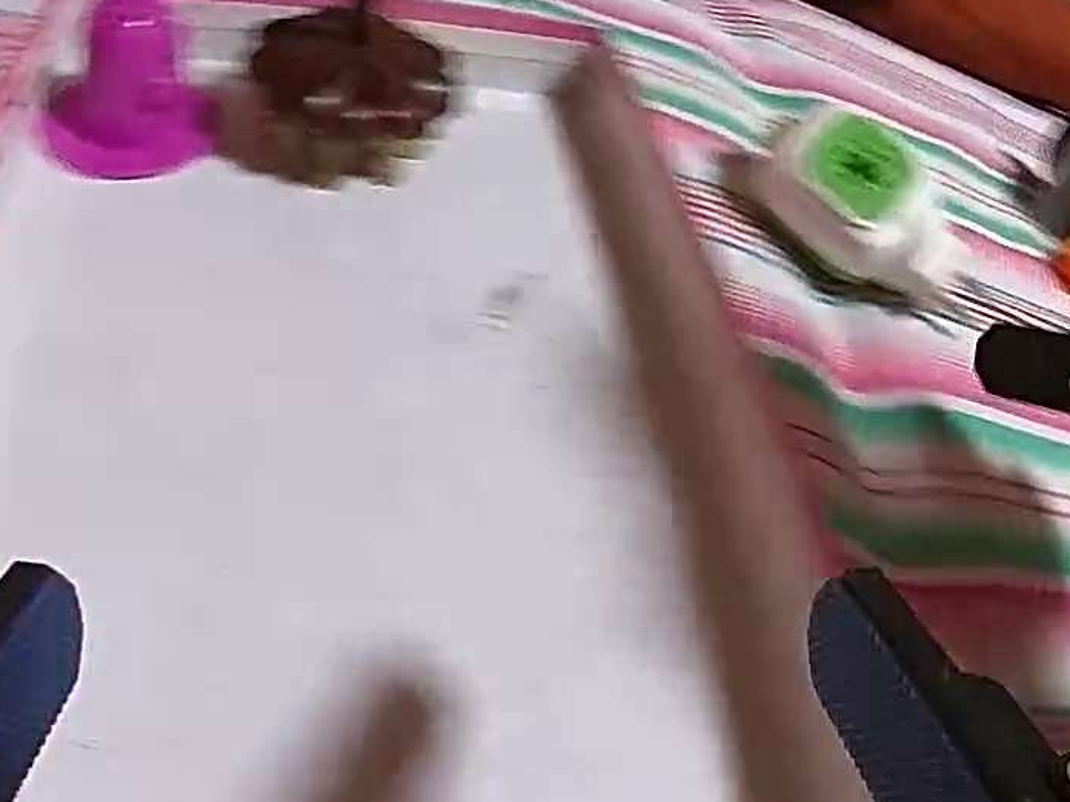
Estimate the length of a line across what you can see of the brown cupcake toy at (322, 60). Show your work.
Real size: about 5.9 cm
Opposite edges: (249, 65), (447, 54)
Size in pixels = sqrt((447 - 249)^2 + (65 - 54)^2) = 198 px
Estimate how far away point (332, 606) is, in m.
0.179
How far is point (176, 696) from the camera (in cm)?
15.9
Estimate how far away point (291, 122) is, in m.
0.253
